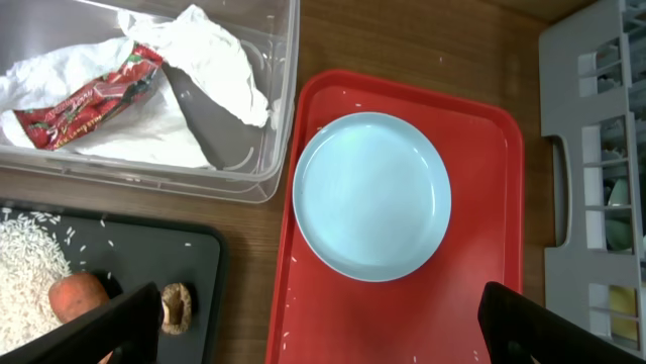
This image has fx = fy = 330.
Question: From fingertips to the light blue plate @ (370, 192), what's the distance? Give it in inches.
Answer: About 11.2 inches.

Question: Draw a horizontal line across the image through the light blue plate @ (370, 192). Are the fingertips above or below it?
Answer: Below.

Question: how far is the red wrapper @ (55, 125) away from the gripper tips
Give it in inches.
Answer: About 11.9 inches.

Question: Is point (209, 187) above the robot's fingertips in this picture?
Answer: Yes.

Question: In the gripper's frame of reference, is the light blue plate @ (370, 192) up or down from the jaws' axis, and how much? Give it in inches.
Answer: Down 4.0 inches.

